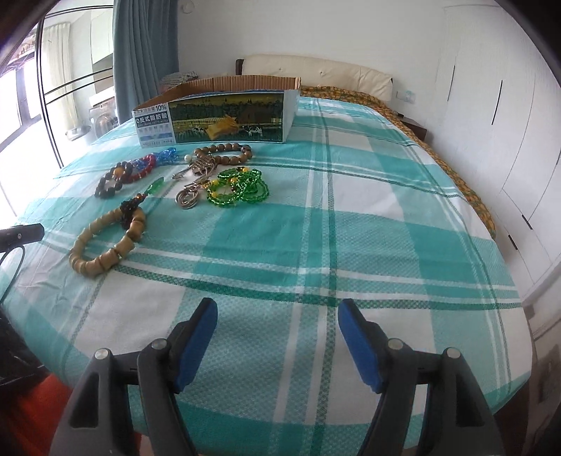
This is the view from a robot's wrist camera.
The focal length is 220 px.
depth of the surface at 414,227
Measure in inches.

7.2

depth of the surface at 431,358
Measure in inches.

2.4

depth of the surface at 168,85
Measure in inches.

65.6

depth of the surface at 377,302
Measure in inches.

5.2

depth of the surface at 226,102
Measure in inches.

10.2

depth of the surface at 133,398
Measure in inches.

3.2

